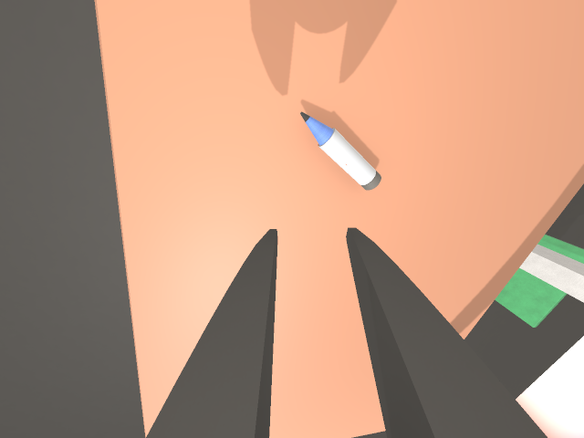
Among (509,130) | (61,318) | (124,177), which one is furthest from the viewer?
(61,318)

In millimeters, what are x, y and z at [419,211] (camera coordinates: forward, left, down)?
(236, -143, -9)

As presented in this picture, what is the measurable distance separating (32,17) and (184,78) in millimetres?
1038

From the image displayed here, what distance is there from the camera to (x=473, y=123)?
20.4cm

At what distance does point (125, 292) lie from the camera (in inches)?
44.18

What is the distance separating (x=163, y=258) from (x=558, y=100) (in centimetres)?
42.1

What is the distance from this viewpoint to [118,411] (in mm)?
1512

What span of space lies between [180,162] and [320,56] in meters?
0.13

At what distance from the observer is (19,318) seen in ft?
3.49

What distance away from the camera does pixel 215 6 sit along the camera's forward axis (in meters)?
0.13

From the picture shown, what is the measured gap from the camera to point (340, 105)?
0.565 feet

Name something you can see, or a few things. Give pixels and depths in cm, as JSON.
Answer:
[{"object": "marker", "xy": [343, 153], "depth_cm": 17.1}]

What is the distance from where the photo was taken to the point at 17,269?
0.96 meters

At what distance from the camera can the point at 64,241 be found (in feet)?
3.12

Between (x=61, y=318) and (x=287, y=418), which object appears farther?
(x=61, y=318)

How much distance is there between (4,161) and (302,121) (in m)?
1.26

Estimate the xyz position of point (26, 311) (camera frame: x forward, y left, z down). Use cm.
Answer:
(105.4, 133.3, 46.4)

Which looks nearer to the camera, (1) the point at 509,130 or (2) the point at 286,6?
(2) the point at 286,6
